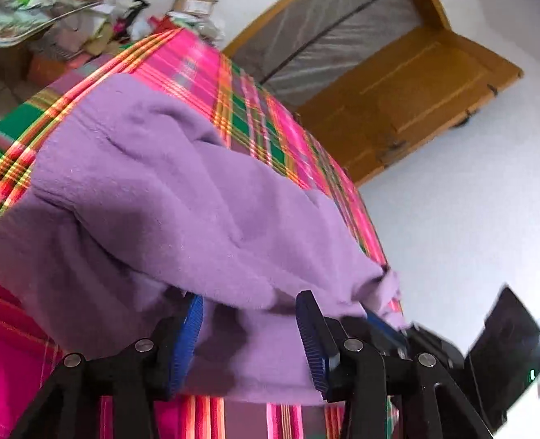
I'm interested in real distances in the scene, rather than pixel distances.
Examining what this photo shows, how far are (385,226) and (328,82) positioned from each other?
1.274 metres

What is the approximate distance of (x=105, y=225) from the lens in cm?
9.7

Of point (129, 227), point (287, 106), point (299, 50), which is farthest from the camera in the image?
point (287, 106)

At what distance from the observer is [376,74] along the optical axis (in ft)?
4.839

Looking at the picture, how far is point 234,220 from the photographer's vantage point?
170 mm

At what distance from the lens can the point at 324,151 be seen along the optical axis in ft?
2.313

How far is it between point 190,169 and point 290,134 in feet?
1.320

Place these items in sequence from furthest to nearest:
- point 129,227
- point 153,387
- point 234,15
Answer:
point 234,15 → point 129,227 → point 153,387

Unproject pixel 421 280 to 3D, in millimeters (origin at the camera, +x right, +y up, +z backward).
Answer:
(755, -289, -1065)

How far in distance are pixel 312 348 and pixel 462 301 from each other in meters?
1.234

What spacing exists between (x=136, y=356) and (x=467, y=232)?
137.3 centimetres

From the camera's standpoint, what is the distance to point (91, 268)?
0.301 feet

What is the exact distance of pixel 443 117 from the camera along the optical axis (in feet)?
3.207

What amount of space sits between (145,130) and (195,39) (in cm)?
47.0

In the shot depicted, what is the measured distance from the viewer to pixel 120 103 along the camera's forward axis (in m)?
0.119

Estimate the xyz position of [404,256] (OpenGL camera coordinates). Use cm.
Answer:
(70.1, -18.6, -117.1)

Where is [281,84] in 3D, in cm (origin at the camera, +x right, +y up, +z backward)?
(10.9, 106.4, -179.7)

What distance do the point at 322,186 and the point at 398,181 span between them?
1097 millimetres

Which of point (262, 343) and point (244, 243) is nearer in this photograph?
point (262, 343)

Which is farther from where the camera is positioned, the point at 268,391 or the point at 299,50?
the point at 299,50

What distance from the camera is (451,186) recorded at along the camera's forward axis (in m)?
1.099

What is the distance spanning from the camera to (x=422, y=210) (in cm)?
118.4

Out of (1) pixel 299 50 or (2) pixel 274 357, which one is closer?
(2) pixel 274 357
